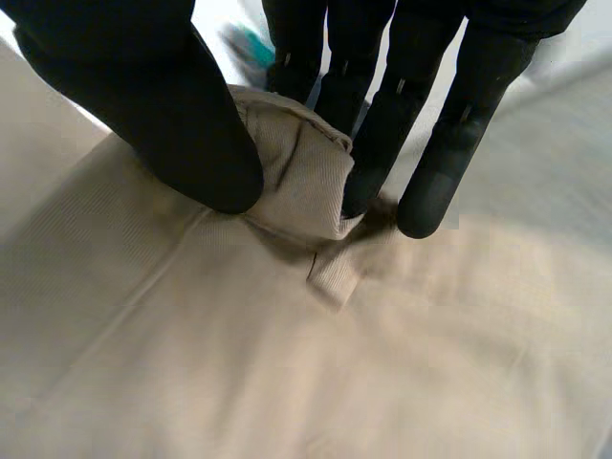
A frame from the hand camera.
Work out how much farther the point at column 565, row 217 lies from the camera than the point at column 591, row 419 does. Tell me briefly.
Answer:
by 15.5 cm
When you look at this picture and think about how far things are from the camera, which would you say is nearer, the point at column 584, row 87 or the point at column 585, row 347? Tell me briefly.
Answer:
Looks like the point at column 585, row 347.
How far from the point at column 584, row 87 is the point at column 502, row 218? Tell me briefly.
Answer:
~34.0 cm
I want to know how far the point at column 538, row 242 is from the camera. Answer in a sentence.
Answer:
The point at column 538, row 242 sits about 63.6 cm away.
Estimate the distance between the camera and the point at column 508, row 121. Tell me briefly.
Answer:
Roughly 81.0 cm.
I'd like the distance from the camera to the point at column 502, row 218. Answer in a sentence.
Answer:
The camera is 69.5 cm from the point at column 502, row 218.
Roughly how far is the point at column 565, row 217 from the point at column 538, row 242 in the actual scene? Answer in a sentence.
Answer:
They're about 6.2 cm apart.
